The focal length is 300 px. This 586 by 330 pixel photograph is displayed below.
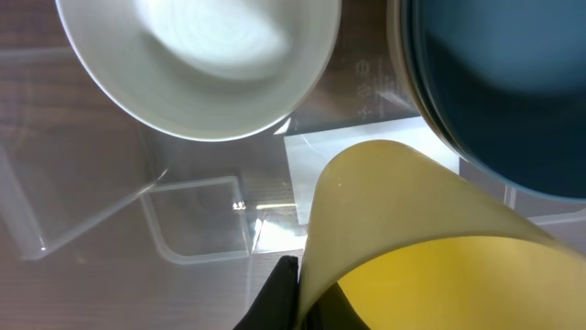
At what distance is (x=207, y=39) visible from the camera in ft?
0.571

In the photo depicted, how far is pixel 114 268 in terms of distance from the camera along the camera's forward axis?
25.6 cm

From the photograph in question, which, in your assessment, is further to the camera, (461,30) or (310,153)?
(310,153)

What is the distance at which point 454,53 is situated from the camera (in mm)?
170

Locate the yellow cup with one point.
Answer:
[412, 230]

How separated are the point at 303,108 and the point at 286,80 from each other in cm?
4.6

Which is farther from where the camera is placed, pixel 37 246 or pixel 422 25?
pixel 37 246

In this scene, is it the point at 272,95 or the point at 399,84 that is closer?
the point at 272,95

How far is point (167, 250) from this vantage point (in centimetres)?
25.0

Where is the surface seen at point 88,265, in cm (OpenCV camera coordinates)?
(-18.0, 8.7, 25.6)

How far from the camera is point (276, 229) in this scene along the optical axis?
0.241 meters

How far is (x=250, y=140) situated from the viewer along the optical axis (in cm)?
21.7

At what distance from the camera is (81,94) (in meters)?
0.207

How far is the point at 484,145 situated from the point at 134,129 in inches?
8.73

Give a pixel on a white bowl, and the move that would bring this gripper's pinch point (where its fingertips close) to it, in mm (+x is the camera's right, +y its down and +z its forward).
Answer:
[202, 64], offset (-55, -95, 84)

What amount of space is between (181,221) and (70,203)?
8.9cm

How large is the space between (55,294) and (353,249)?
0.319 metres

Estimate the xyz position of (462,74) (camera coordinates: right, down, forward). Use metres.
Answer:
(0.098, -0.053, 0.172)

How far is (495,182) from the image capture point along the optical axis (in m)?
0.225

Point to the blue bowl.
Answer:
(504, 83)
